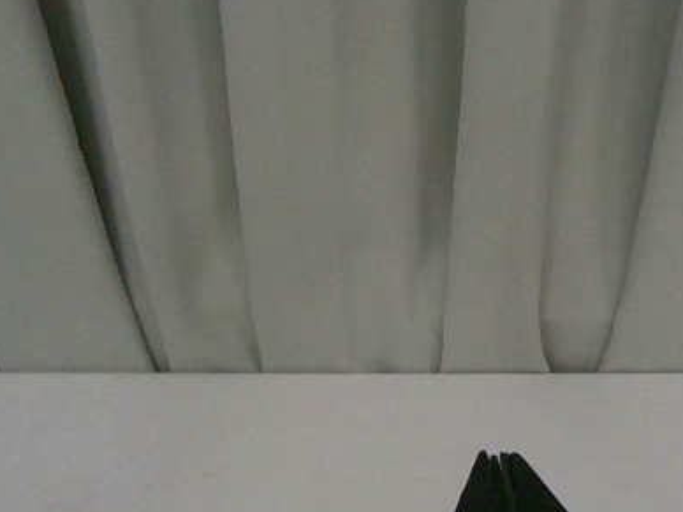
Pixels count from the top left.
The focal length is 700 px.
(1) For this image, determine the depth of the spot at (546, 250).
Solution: I'd estimate 48.7 cm.
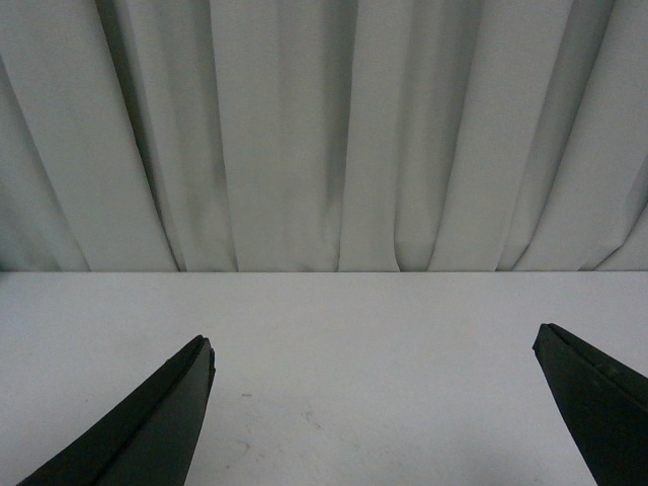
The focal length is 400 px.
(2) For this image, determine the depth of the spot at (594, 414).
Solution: I'd estimate 7.9 cm.
